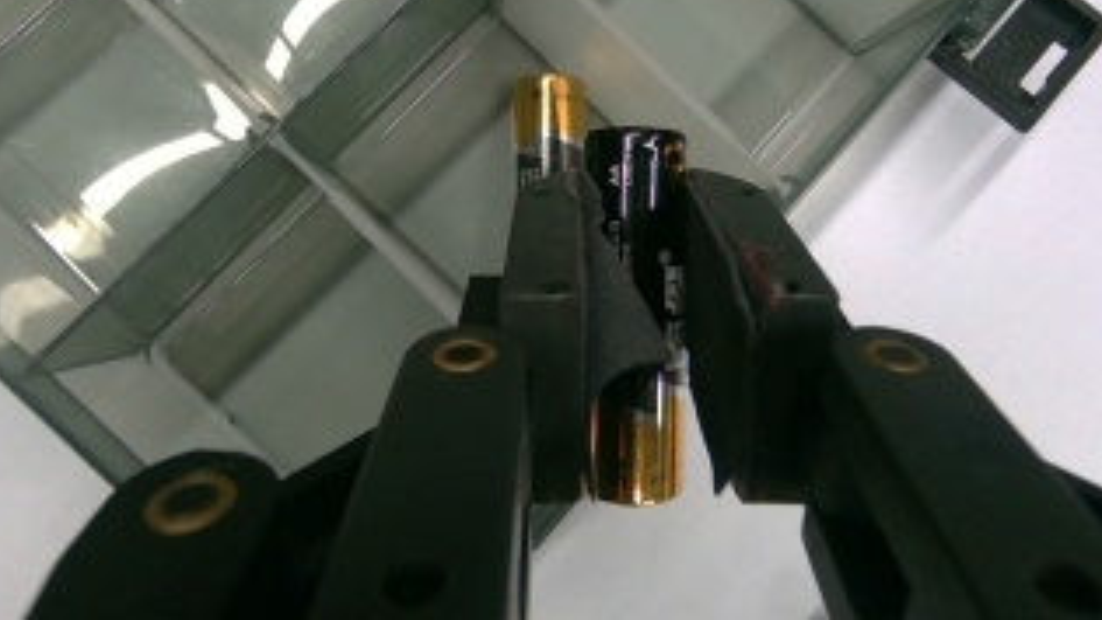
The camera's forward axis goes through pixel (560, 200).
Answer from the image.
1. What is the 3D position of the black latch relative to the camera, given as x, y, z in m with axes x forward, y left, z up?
(0.142, -0.086, 0.025)
